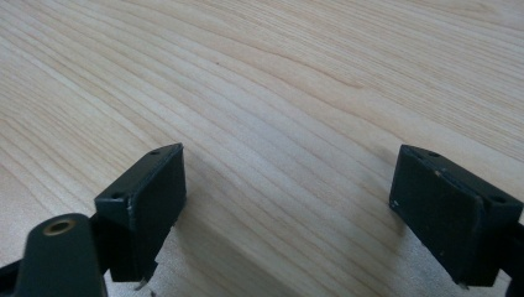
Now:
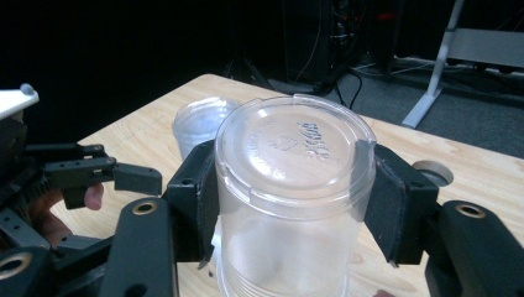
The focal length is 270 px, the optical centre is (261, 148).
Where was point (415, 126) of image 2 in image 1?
out of view
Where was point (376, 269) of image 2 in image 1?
out of view
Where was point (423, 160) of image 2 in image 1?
out of view
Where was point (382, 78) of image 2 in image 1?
out of view
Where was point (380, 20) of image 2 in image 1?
out of view
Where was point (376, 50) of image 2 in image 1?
out of view
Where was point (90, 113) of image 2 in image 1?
out of view
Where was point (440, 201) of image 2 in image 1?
out of view
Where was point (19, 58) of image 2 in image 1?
out of view
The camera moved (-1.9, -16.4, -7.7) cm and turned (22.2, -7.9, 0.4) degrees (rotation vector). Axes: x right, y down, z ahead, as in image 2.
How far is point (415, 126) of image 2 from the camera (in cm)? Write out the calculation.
Same point in image 1: out of view, so can't triangulate
Depth by eye ≈ 134.8 cm
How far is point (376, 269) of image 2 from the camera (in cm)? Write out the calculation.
Same point in image 1: out of view, so can't triangulate
Depth by eye ≈ 26.8 cm
